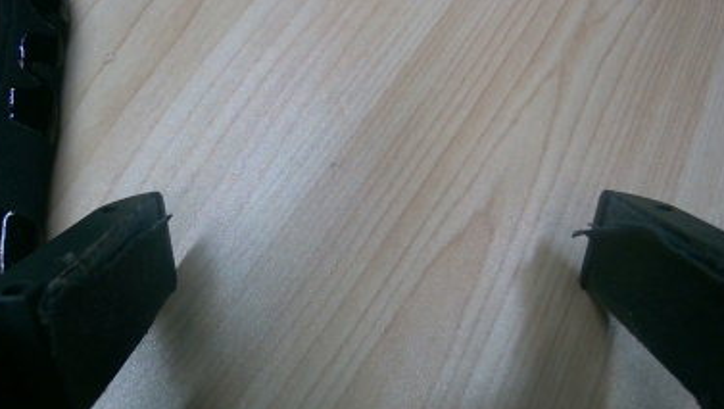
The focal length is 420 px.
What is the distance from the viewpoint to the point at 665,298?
68 millimetres

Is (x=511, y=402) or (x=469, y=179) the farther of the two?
(x=469, y=179)

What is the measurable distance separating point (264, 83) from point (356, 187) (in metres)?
0.041

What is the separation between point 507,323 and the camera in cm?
9.2

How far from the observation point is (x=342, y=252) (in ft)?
0.319

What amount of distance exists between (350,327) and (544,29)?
0.105 m

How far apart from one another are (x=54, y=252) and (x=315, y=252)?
51mm

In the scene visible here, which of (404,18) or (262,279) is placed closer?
(262,279)

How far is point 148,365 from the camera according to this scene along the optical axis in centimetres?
8.5

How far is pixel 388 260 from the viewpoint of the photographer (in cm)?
9.7

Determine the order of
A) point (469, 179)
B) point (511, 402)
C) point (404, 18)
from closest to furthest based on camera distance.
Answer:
1. point (511, 402)
2. point (469, 179)
3. point (404, 18)

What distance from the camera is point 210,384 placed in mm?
85

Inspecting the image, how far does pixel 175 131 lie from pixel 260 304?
5.2cm

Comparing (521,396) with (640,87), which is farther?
(640,87)

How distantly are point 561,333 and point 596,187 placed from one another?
0.039 meters

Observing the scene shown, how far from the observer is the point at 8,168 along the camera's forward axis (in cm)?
9.2

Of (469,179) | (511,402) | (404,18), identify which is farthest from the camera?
(404,18)

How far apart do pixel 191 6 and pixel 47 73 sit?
0.045m

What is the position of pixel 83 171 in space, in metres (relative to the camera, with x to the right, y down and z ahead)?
(-0.071, -0.008, 0.103)

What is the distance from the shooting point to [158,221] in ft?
0.254

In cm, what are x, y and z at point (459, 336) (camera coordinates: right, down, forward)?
(2.1, 2.9, 9.1)

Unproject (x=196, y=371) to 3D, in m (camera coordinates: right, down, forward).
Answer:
(-0.035, 0.035, 0.085)

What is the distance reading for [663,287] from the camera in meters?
0.069
